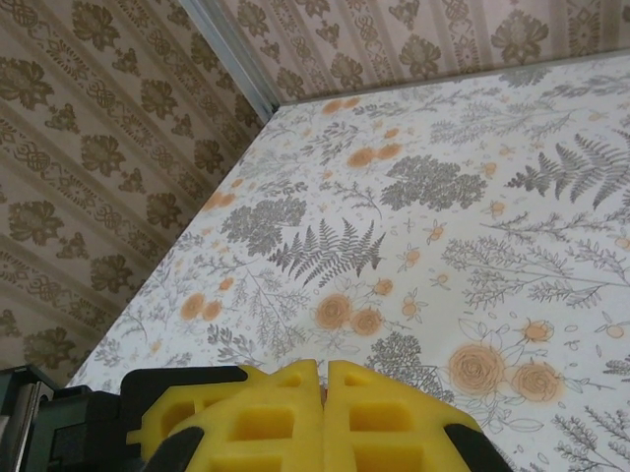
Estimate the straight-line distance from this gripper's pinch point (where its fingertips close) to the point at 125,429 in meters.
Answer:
0.059

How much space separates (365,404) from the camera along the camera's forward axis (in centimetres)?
7.1

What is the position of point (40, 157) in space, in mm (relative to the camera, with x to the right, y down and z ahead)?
(-402, -113, 552)

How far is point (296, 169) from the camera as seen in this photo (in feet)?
1.965

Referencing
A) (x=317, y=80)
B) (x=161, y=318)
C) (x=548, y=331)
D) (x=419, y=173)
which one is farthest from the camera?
(x=317, y=80)

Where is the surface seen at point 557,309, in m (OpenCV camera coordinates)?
(0.185, 0.057, 0.293)

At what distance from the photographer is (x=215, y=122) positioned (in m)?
0.762

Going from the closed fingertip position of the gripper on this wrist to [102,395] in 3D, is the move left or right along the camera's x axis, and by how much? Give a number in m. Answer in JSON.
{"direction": "left", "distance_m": 0.063}

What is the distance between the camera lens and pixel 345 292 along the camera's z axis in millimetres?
402

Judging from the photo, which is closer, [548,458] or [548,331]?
[548,458]

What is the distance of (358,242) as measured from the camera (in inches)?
17.26

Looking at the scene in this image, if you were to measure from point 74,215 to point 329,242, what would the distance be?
415mm

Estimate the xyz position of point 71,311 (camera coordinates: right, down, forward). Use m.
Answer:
(-0.391, 0.120, 0.603)

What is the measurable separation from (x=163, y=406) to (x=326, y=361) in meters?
0.262

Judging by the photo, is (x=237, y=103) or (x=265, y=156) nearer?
(x=265, y=156)

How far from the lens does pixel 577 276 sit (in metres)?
0.301

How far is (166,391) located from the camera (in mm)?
117

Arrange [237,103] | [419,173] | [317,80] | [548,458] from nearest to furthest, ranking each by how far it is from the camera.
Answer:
[548,458], [419,173], [317,80], [237,103]

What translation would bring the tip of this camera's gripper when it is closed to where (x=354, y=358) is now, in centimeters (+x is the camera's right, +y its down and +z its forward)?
(3.2, 7.6, 25.6)

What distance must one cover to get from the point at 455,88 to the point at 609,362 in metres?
0.404

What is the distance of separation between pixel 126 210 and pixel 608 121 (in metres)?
0.678

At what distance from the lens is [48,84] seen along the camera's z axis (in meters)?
0.550

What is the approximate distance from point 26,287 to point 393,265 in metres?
0.530

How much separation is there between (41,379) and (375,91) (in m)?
0.623

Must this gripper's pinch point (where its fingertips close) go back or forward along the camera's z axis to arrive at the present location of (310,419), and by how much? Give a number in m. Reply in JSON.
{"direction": "back", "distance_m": 0.027}

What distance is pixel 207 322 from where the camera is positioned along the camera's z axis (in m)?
0.476
